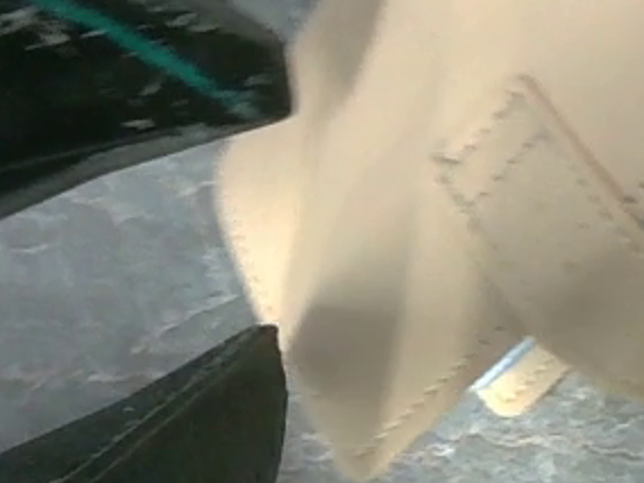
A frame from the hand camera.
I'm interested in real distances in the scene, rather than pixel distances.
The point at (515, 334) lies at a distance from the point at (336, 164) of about 0.04 m.
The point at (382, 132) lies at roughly 0.15 m from the camera.
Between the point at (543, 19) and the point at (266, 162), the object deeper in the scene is the point at (266, 162).
